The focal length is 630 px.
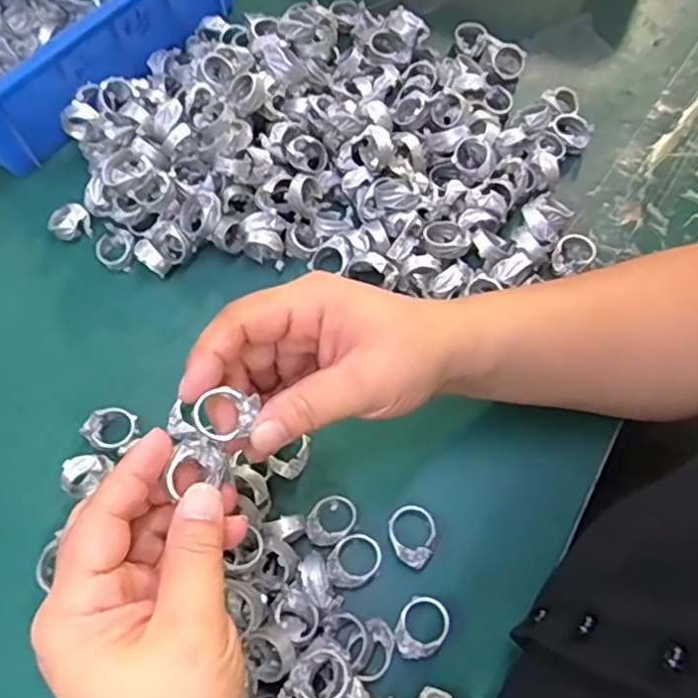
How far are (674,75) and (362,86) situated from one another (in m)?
0.239

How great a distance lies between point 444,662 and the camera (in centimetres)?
31.5

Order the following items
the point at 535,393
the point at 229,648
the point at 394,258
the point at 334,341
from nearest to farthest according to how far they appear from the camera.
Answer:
the point at 229,648
the point at 334,341
the point at 535,393
the point at 394,258

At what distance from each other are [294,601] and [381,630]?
4.7 cm

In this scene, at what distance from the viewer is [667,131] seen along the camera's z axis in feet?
1.489

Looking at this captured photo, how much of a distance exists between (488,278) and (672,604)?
8.23 inches

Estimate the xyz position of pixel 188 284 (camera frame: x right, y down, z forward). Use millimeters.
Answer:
(-103, -41, 406)

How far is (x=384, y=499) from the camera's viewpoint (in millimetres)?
348

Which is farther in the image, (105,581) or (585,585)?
(585,585)

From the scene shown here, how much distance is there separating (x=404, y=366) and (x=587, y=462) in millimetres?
151

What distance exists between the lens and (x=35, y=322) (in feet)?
1.315

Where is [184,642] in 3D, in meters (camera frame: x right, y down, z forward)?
(-0.054, 0.096, 0.206)

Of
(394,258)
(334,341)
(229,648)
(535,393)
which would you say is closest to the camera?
(229,648)

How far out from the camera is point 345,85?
0.437 meters

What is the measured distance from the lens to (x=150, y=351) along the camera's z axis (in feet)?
1.280

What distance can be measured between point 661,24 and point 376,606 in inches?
18.89

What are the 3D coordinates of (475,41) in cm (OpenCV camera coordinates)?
(9.4, -22.9, 47.2)

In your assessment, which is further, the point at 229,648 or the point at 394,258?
the point at 394,258

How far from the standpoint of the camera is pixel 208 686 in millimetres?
206

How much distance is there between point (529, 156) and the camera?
433 millimetres

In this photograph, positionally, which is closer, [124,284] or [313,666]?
[313,666]

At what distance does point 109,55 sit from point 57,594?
370 mm

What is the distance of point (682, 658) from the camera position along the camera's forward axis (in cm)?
20.9
